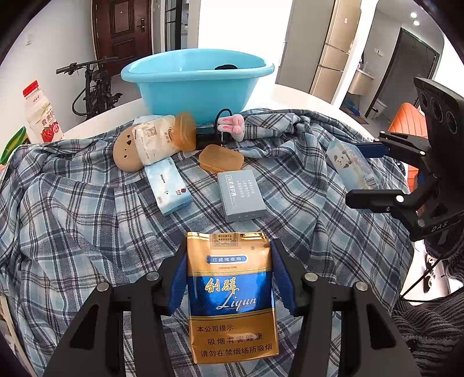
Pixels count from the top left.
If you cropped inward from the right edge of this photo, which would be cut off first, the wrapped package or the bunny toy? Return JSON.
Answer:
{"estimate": "the bunny toy"}
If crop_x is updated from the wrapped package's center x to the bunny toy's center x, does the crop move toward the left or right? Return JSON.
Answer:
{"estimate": "right"}
